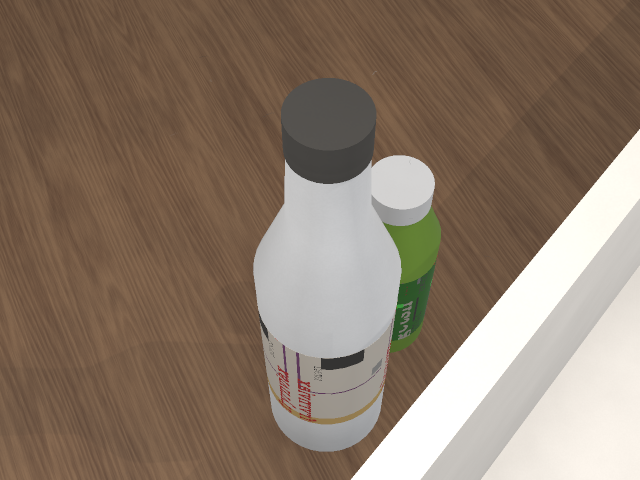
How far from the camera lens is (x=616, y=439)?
1.458ft

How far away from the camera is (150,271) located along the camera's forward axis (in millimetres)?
504

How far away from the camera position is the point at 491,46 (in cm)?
60.4

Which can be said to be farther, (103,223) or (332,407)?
(103,223)

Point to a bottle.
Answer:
(327, 272)

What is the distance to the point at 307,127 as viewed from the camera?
0.263 meters

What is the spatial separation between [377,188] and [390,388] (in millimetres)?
136

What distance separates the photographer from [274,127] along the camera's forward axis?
56.4 cm

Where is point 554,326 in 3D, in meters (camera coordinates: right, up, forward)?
(0.076, -0.028, 0.276)

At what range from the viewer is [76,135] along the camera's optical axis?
56.1cm

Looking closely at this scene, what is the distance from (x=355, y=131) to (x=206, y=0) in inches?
16.00

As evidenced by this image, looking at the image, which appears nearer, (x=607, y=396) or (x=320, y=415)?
(x=320, y=415)

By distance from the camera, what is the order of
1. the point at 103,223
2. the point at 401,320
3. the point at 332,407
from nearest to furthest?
1. the point at 332,407
2. the point at 401,320
3. the point at 103,223

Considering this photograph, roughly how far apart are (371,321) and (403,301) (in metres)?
0.096

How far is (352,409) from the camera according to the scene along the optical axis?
401 millimetres

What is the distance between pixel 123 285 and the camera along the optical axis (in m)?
0.499

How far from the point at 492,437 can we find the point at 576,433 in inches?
5.28

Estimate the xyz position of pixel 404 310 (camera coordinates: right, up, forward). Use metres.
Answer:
(0.043, -0.036, 0.435)
